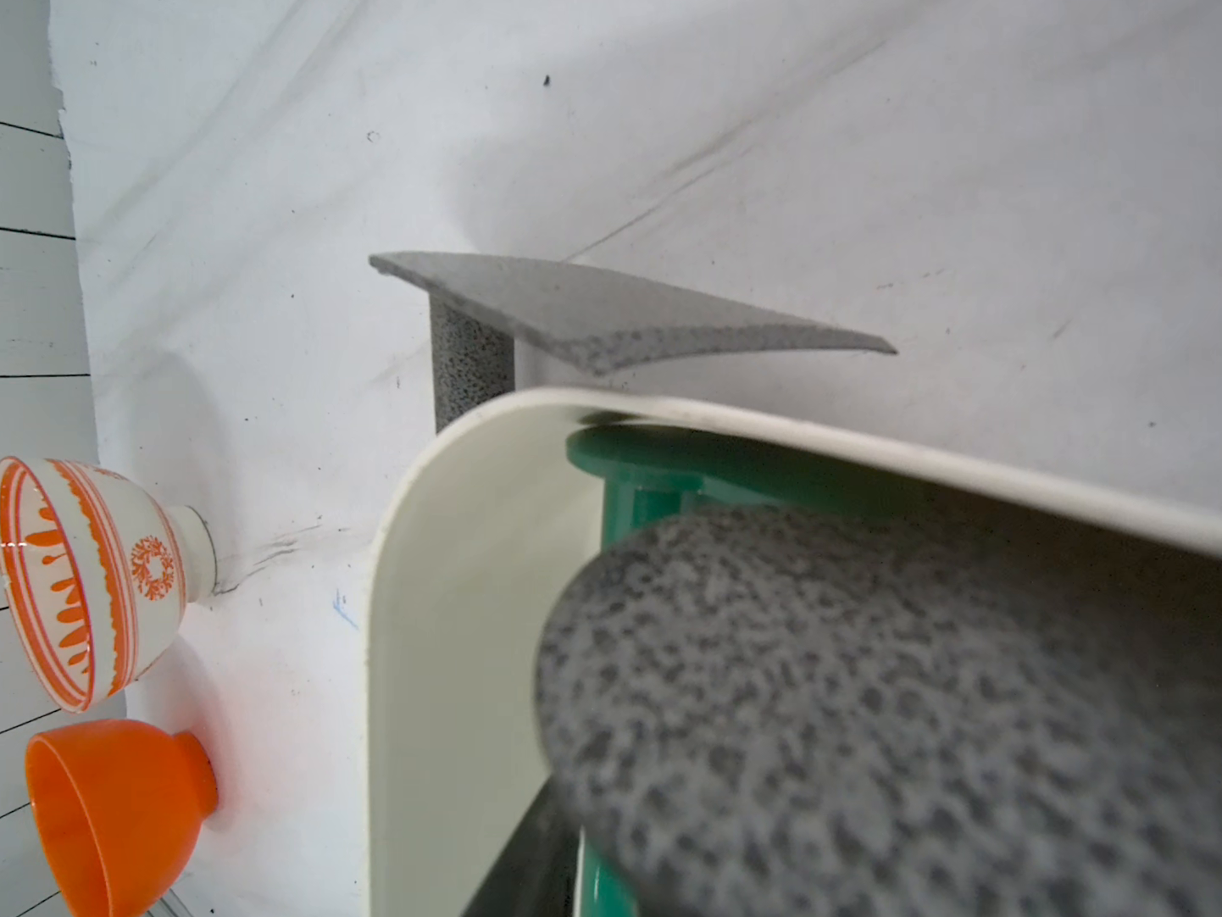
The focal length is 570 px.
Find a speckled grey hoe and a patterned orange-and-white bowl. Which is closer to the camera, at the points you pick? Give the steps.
Speckled grey hoe: at (845, 819), depth ≈ 5.1 cm
Patterned orange-and-white bowl: at (104, 558), depth ≈ 24.5 cm
Comparison: 5.1 < 24.5
Closer: speckled grey hoe
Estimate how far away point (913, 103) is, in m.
0.119
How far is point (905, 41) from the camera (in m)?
0.119
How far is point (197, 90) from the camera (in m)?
0.247
